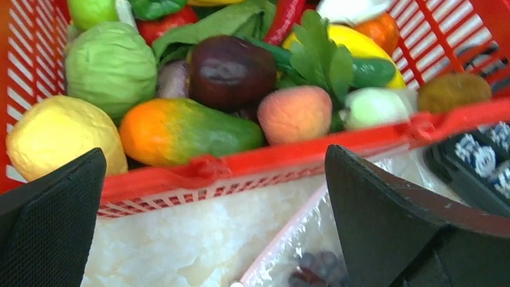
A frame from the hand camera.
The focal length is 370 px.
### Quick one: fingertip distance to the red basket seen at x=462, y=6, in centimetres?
33.6 centimetres

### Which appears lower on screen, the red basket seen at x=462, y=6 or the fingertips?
the fingertips

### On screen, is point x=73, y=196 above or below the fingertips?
below

